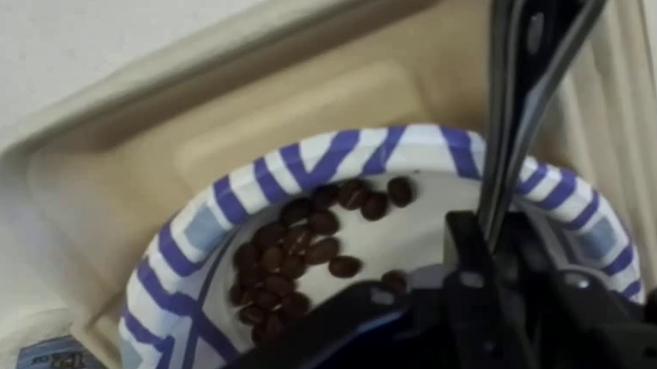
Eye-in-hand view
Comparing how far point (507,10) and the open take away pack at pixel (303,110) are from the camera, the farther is the open take away pack at pixel (303,110).
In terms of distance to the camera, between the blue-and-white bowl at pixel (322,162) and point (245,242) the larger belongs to point (245,242).
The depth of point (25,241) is 0.16 metres.
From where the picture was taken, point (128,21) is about 0.17 metres away.
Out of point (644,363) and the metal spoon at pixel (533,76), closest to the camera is point (644,363).
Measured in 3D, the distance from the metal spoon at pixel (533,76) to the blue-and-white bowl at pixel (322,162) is 0.05 metres.
